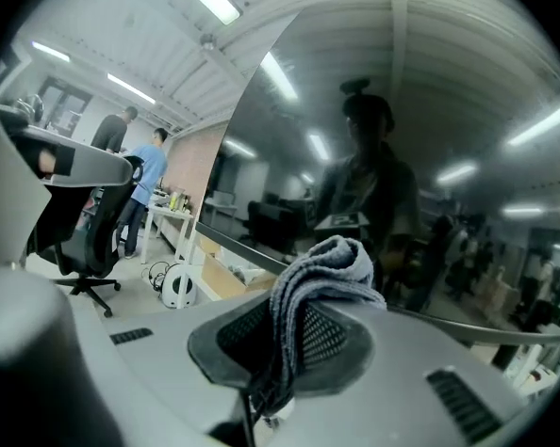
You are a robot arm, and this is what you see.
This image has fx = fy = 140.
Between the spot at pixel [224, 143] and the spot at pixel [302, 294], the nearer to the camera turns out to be the spot at pixel [302, 294].
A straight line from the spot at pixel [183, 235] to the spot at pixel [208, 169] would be 109.1 cm long.
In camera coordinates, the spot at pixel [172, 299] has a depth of 99.5 cm.
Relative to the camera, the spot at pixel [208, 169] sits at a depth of 207.0 cm.
